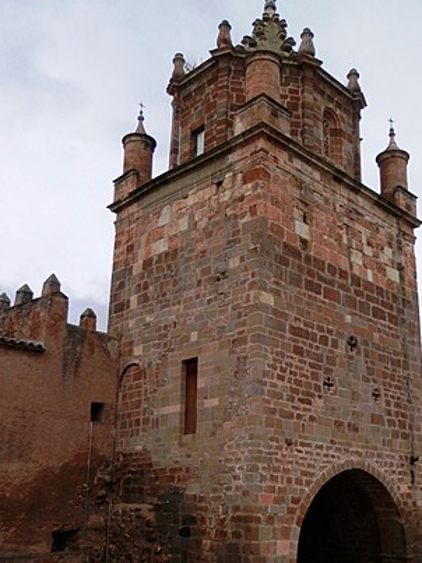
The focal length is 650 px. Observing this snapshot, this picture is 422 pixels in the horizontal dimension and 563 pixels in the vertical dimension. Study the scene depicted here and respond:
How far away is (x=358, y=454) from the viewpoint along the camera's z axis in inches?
413

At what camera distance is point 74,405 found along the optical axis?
36.3 ft

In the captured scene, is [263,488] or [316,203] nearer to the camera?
[263,488]

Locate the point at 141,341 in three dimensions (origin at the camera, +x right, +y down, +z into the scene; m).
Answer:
(-1.24, 1.09, 11.73)

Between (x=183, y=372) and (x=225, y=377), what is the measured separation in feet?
3.95

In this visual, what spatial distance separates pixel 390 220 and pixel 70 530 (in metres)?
8.20

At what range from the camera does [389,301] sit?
1208 cm

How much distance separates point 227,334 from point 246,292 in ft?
2.39

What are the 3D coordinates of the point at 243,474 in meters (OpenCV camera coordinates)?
(0.46, 2.70, 8.90)

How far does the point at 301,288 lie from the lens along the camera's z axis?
33.7ft

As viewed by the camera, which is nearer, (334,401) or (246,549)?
(246,549)

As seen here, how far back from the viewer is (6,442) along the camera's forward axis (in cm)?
1003

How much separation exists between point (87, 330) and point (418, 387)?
250 inches

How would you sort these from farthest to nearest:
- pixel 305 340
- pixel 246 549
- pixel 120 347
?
pixel 120 347 > pixel 305 340 > pixel 246 549

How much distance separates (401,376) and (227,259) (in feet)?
13.9

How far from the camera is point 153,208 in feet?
40.6

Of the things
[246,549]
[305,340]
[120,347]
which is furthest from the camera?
[120,347]

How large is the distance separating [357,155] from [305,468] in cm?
693

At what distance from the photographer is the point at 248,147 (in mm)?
10556

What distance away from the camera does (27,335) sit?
11.2 m

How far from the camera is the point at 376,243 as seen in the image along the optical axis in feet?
40.0

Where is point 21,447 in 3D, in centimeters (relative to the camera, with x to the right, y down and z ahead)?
(-296, 260, 1019)

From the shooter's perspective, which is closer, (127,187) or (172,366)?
(172,366)
